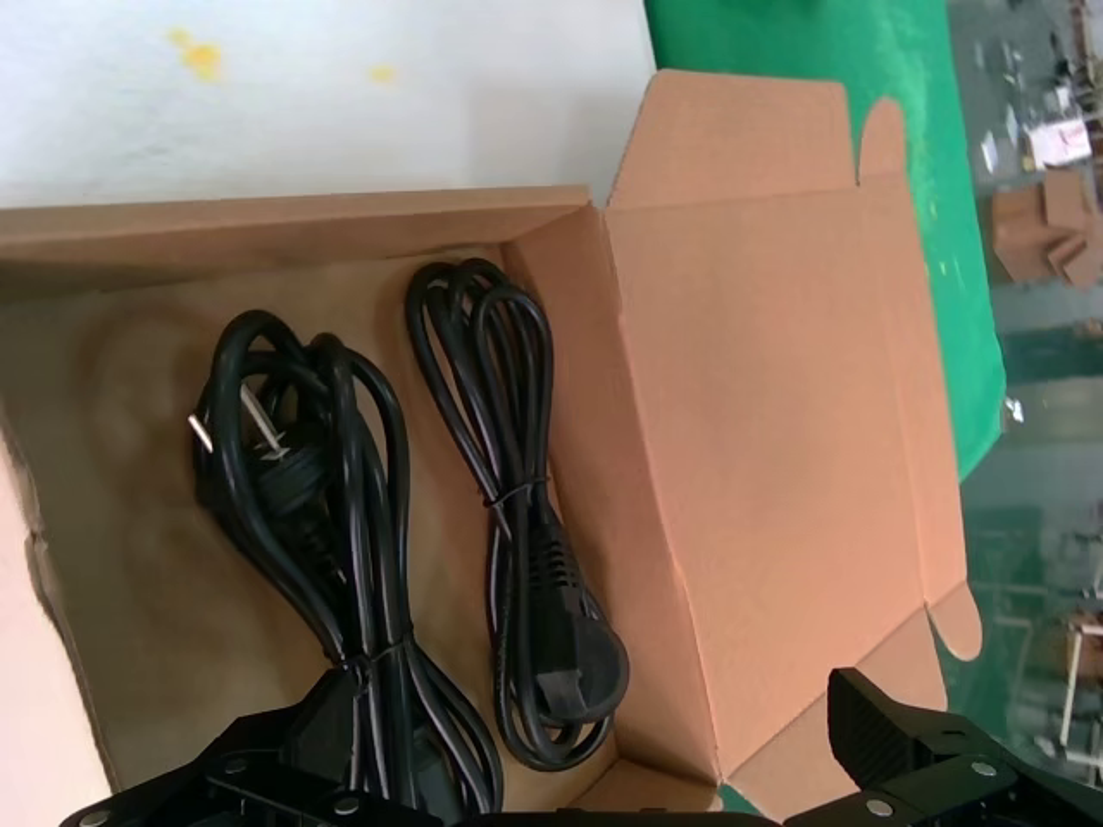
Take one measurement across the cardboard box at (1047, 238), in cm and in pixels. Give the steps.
Actual size ≈ 53.9 cm
Edge pixels: (1047, 171), (1047, 278)
Apparent size = 278 - 171 = 107 px
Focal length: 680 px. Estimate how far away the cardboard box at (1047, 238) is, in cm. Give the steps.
Distance = focal length × actual size / apparent size = 680 × 53.9 / 107 = 342.5 cm
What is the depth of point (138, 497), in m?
0.18
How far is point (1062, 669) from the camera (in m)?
3.70
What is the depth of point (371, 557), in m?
0.19
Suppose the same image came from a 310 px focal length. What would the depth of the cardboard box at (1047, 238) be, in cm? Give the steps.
Distance = focal length × actual size / apparent size = 310 × 53.9 / 107 = 156.2 cm
